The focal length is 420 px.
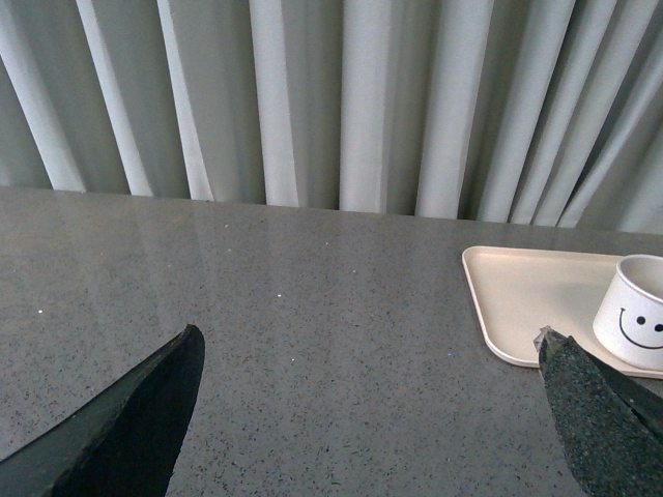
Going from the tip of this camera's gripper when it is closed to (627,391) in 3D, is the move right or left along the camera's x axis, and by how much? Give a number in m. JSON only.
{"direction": "right", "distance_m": 0.046}

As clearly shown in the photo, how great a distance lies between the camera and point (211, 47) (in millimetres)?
590

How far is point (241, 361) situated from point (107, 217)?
1.369ft

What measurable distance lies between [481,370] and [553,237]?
341 millimetres

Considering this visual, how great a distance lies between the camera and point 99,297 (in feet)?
1.620

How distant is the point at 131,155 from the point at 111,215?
10.7cm

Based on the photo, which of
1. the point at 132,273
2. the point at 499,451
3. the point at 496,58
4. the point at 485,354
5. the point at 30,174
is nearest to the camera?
the point at 499,451

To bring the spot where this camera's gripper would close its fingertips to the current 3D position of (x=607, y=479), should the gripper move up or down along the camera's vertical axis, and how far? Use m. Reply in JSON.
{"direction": "down", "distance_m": 0.021}

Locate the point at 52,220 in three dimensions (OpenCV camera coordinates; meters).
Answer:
(-0.453, -0.056, 0.667)

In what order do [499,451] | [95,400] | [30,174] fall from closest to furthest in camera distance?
1. [95,400]
2. [499,451]
3. [30,174]

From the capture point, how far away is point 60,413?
35.5cm

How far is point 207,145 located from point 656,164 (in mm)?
684

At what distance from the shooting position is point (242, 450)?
328mm

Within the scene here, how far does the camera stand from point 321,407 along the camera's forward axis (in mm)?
365

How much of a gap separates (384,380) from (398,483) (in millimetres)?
98

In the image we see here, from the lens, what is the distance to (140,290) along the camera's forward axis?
507 millimetres

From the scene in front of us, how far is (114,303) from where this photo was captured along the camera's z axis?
484mm

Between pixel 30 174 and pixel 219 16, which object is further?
pixel 30 174

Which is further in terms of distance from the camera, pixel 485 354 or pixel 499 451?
pixel 485 354

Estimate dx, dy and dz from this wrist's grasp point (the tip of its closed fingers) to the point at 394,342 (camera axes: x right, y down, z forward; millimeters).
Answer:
(58, 71, 335)

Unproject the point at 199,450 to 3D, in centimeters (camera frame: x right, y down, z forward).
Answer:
(-10.4, 15.6, 32.7)

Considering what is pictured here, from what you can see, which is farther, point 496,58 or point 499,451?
point 496,58

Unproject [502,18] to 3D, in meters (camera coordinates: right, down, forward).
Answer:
(0.228, -0.313, 0.541)

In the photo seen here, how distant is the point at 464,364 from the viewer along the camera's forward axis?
0.412 metres

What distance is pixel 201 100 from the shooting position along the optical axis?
24.32 inches

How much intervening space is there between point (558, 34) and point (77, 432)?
630 mm

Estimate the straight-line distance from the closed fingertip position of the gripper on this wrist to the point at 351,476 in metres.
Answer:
0.258
